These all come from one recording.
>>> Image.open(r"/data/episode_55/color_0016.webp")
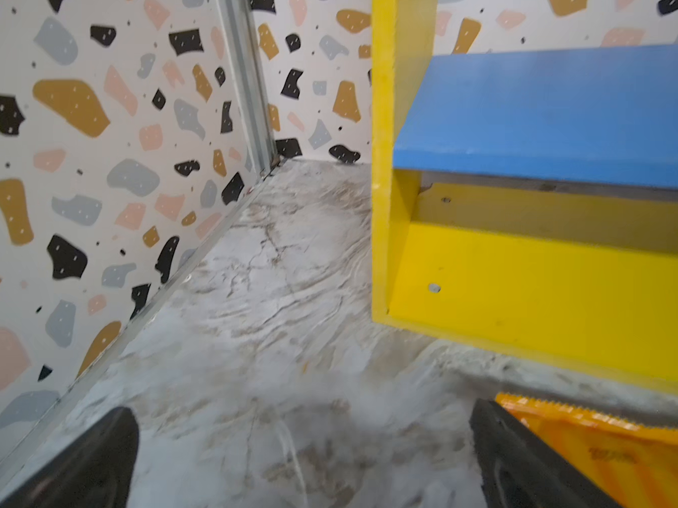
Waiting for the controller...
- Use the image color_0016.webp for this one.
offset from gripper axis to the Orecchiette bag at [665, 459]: right: 0.152 meters; down: 0.054 meters
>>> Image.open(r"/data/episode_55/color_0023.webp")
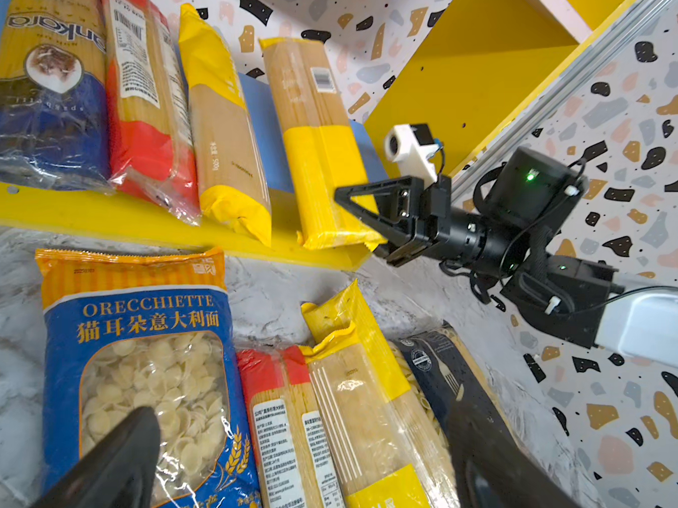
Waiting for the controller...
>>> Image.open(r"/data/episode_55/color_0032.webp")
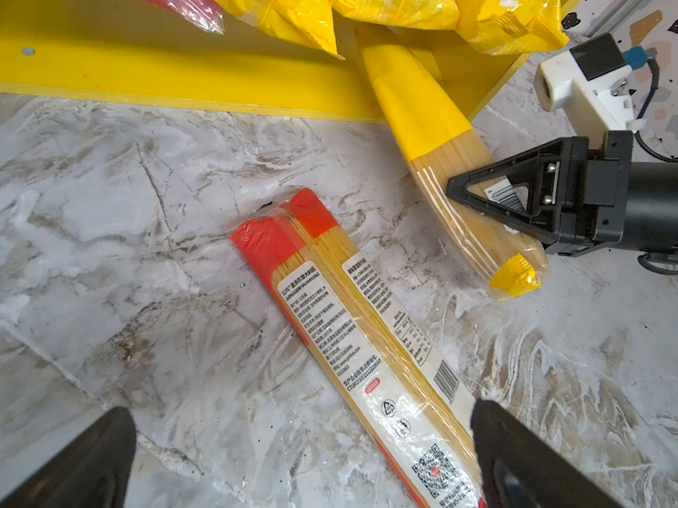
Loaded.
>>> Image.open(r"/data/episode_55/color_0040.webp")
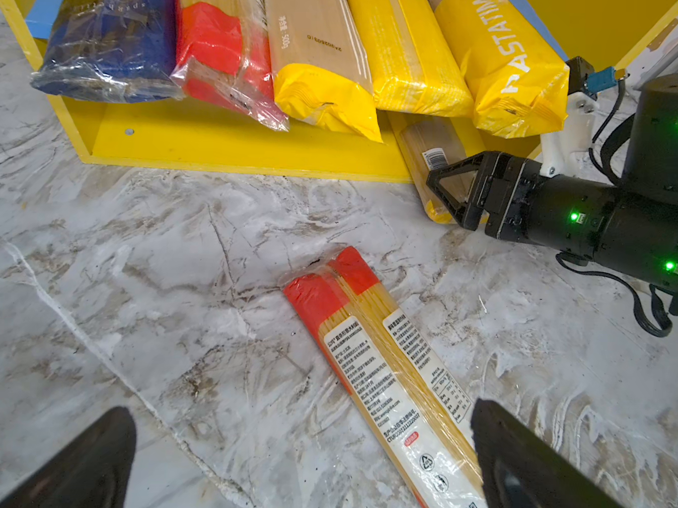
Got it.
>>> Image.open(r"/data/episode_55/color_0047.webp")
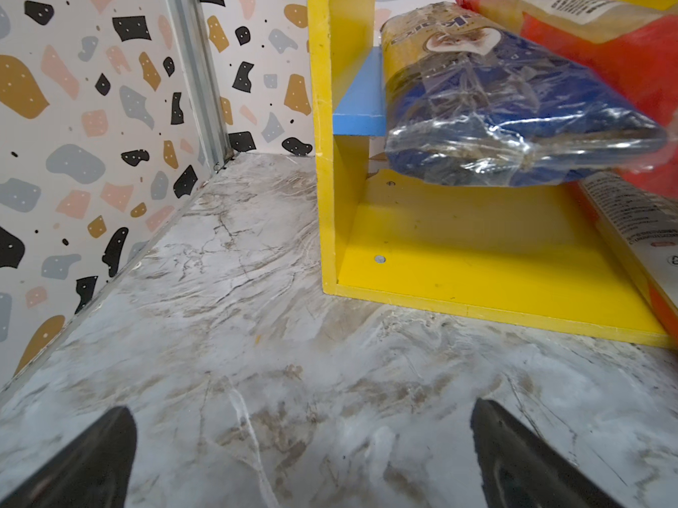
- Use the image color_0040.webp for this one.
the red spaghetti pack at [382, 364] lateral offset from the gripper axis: right: 0.067 meters
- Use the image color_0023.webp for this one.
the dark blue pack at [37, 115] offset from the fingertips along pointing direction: 0.187 meters
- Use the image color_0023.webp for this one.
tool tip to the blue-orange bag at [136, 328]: 0.259 meters
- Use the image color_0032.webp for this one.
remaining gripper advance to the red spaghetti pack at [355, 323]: 0.138 meters
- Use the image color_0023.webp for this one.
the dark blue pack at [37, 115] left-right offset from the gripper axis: left: 0.183 meters
